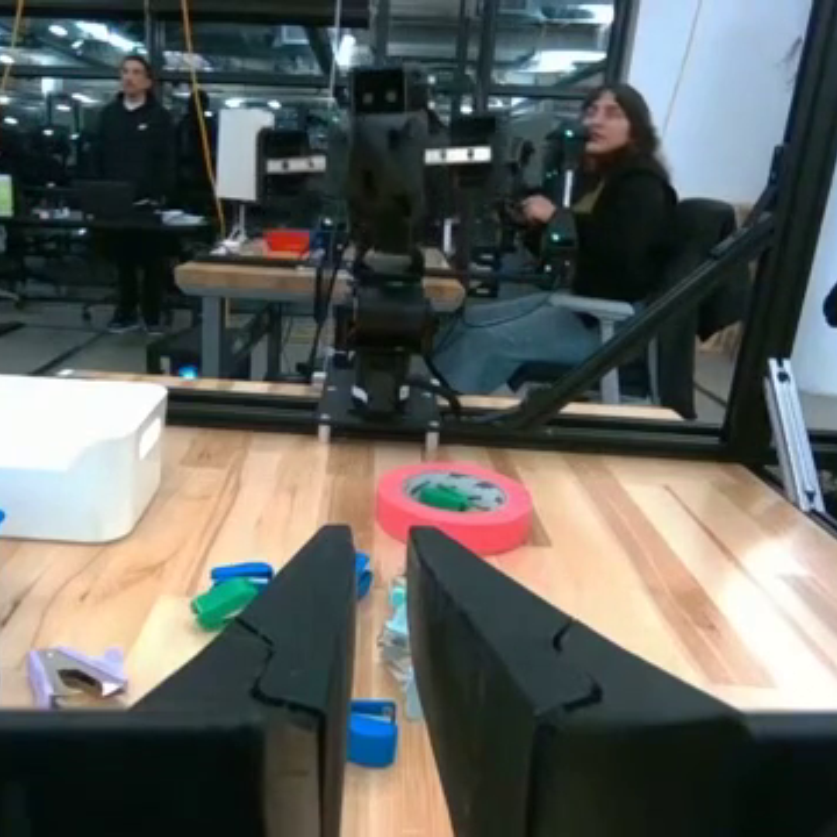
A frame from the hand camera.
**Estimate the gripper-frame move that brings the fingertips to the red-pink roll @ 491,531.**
right by 0.11 meters / down by 0.20 meters / forward by 0.38 meters

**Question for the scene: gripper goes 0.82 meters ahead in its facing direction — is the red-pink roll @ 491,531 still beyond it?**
no

